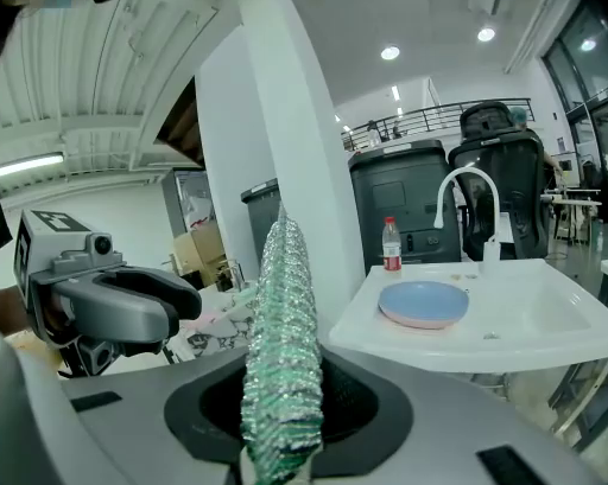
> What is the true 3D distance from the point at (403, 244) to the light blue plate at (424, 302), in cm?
Roughly 46 cm
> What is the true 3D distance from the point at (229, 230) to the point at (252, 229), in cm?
Roughly 21 cm
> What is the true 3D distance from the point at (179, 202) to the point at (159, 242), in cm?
Roughly 176 cm
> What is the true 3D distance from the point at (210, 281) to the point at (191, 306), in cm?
Roughly 134 cm
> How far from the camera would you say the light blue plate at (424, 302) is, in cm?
Roughly 48 cm
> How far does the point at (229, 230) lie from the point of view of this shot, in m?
Roughly 1.31 m
